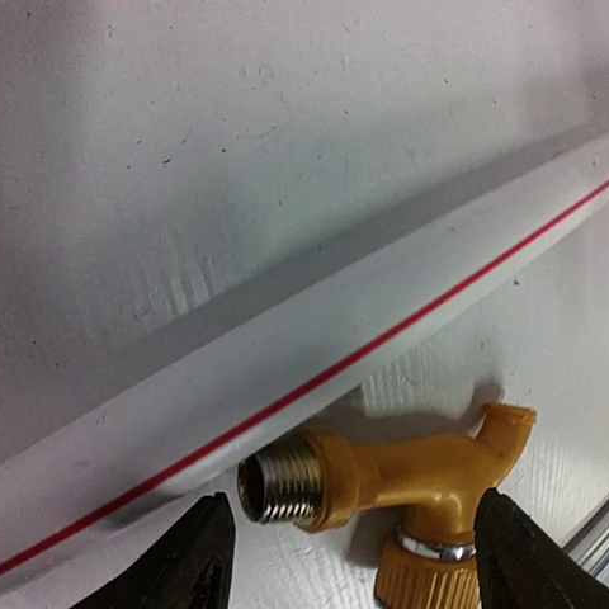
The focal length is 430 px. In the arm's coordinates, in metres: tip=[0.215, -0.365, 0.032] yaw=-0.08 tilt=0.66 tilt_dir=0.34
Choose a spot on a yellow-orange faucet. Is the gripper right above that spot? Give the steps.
Yellow-orange faucet: pixel (310, 478)
Spot straight below the gripper: (351, 506)
Error right in the picture ≈ -0.008 m
Error up in the picture ≈ 0.008 m
Picture right, in the arm's axes = (cos(yaw), sin(yaw)) = (cos(-0.08), sin(-0.08)) = (0.997, -0.080)
Picture up, in the arm's axes = (-sin(yaw), cos(yaw)) = (0.080, 0.997)
Move = error right · picture right + error up · picture up = -0.008 · (0.997, -0.080) + 0.008 · (0.080, 0.997) = (-0.007, 0.009) m
Target = tip + move = (0.215, -0.365) + (-0.007, 0.009) = (0.208, -0.356) m
Length of the move = √((-0.007)² + 0.009²) = 0.011 m
Lined up (within 0.02 m)? 0.011 < 0.02, so yes
